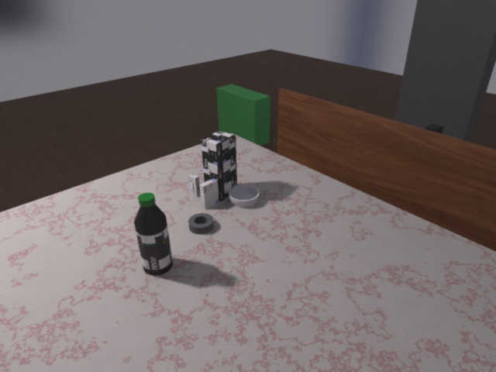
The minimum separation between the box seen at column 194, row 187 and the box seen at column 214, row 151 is 0.5 inches.
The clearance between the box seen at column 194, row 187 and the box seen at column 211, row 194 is 1.8 inches.
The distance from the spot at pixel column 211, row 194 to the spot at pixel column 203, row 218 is 3.0 inches.
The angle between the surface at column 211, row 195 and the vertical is 0 deg.
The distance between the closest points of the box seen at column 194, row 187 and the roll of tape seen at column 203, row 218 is 4.1 inches.
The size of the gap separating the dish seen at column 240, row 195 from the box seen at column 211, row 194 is 1.0 inches.
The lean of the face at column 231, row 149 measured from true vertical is 0 deg.
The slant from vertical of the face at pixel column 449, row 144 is 1 deg.
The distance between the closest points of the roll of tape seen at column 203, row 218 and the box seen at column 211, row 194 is 1.7 inches.
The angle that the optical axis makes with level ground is 30 deg.
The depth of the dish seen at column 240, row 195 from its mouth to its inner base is 0.8 inches.
